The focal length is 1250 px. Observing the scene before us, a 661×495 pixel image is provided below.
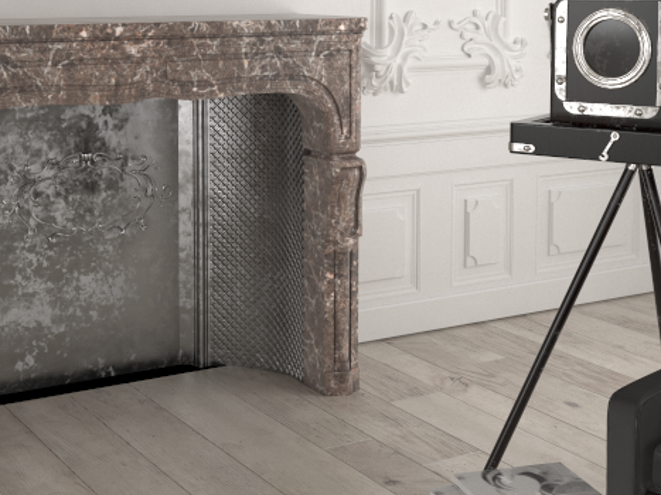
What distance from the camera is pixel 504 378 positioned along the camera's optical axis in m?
4.42

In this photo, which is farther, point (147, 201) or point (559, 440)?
point (147, 201)

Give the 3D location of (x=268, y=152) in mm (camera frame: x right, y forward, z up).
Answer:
(-214, 4294, 328)

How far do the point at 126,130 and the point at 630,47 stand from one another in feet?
6.29

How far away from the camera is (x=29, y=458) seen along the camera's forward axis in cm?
366

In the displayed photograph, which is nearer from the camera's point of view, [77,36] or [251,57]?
[77,36]

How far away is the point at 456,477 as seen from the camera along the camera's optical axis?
2.65 meters

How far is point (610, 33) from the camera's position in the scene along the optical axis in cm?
296

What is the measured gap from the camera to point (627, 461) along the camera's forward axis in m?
2.47

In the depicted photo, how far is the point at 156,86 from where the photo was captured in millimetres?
3647

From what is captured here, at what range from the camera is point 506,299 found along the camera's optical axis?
5129 millimetres

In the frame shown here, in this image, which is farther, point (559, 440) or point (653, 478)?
point (559, 440)

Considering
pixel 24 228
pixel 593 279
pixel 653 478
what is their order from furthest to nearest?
pixel 593 279 > pixel 24 228 > pixel 653 478

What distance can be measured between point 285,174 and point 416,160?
693 millimetres

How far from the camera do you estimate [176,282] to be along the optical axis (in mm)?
4457

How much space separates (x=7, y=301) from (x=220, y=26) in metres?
1.19

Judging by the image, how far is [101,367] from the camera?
4364mm

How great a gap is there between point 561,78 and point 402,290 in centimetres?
194

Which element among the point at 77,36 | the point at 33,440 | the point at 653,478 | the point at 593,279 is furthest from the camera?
the point at 593,279

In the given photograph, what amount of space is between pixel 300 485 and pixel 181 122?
143 centimetres

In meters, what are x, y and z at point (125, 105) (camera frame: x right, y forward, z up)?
(-0.70, 4.22, 0.48)

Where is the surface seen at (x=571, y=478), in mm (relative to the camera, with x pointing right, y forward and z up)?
(485, 2653, -461)

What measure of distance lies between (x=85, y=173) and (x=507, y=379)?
1600 mm
